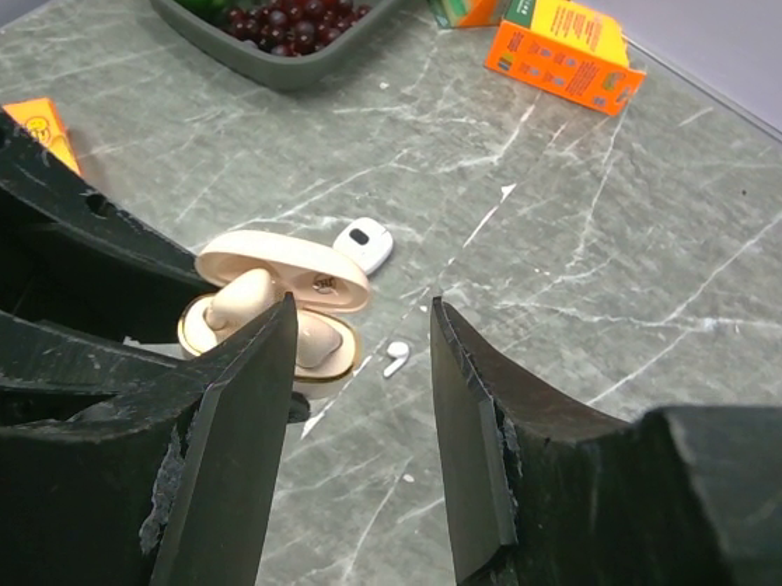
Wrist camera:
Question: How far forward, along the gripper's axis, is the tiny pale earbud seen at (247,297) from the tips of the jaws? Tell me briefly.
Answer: 8 mm along the approach axis.

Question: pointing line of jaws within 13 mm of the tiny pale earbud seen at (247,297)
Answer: No.

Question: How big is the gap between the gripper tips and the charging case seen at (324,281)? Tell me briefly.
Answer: Distance is 26 mm.

